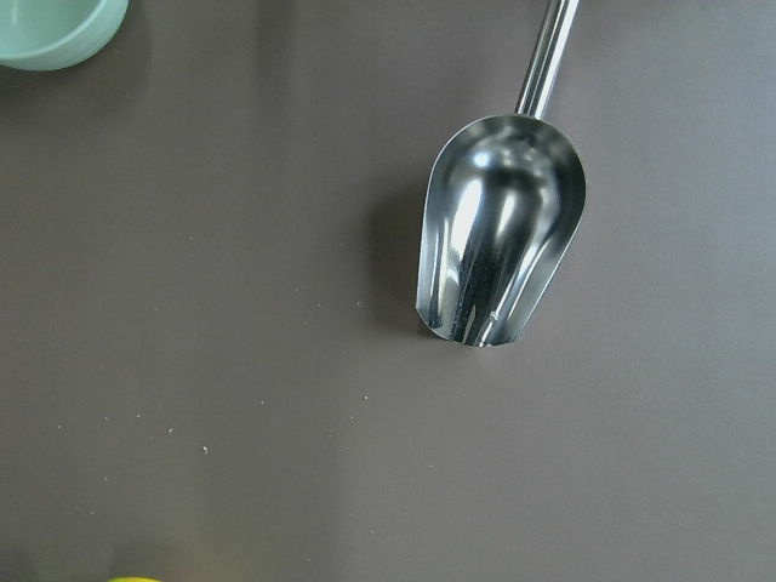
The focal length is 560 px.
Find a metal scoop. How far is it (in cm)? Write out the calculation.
Pixel: (497, 243)
Edge pixels: (438, 156), (585, 185)
Size in pixels = sqrt((585 - 438)^2 + (185 - 156)^2) = 150 px
Actual size: about 9.1 cm
Distance = focal length * actual size / size in pixels = 560 * 9.1 / 150 = 34.0 cm
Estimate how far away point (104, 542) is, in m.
0.372
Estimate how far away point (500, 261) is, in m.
0.361
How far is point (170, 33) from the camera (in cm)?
40.6
